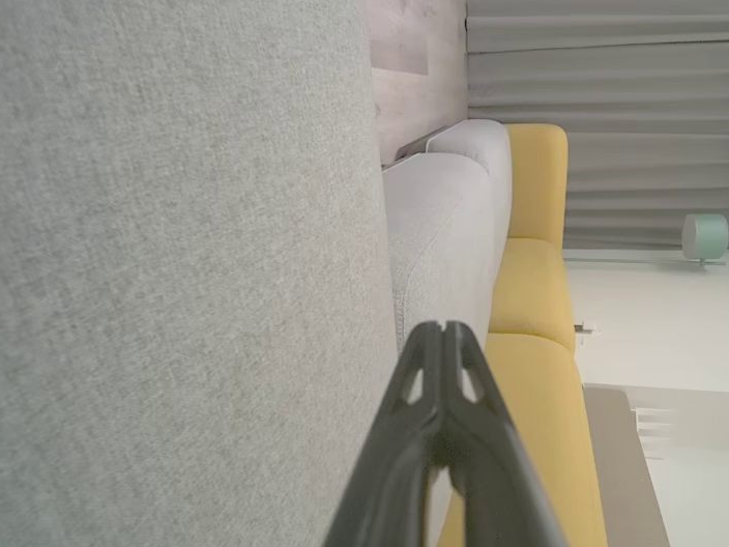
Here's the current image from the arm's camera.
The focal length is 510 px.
Where along the depth axis is the spot at column 197, row 367, counting from the camera?
1) 4.1 centimetres
2) 2.0 centimetres
3) 8.4 centimetres
4) 17.0 centimetres
4

At what distance from the camera does the spot at column 270, row 482 appear?
1) 11.8 centimetres
2) 37.9 centimetres
3) 6.6 centimetres
4) 21.1 centimetres
4

Hey, which is nearer the camera, the spot at column 171, row 121 or the spot at column 641, row 281?
1) the spot at column 641, row 281
2) the spot at column 171, row 121
2

Camera distance of the spot at column 313, row 516?
1) 50.2 centimetres
2) 24.6 centimetres
2

